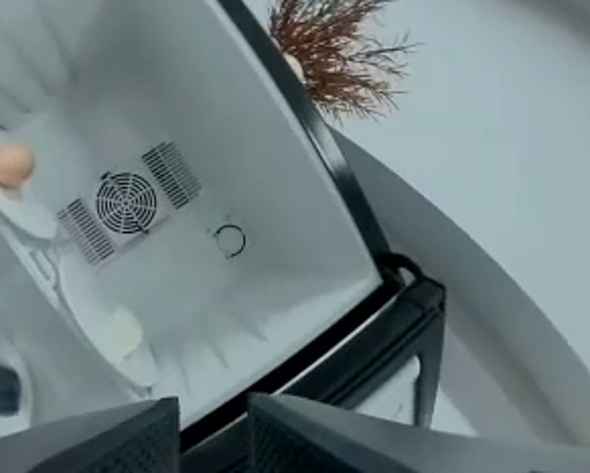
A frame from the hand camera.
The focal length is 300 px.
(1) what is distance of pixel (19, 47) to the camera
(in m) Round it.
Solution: 0.19 m
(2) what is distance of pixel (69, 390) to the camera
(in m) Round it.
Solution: 0.32 m
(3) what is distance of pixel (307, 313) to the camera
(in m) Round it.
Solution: 0.27 m
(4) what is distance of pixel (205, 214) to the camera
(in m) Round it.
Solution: 0.41 m
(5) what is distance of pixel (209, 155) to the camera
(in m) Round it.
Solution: 0.38 m
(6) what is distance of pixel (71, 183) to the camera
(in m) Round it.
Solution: 0.33 m
